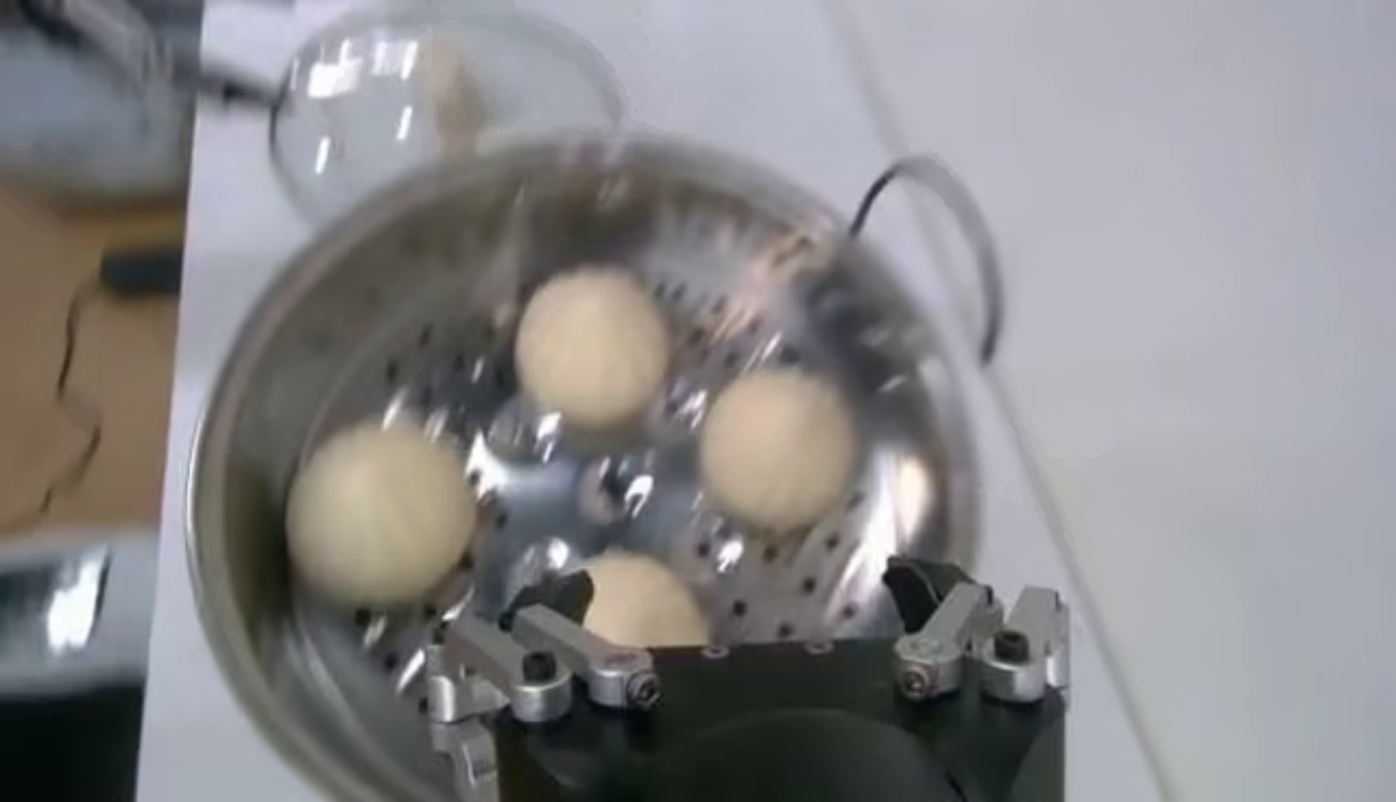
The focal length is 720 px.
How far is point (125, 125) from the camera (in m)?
1.27
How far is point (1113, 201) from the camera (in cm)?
67.5
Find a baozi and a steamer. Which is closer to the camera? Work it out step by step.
Baozi: at (592, 345), depth ≈ 32.9 cm
Steamer: at (241, 439), depth ≈ 27.2 cm
Compare the depths: 27.2 < 32.9
Closer to the camera: steamer
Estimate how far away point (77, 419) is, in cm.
119.1
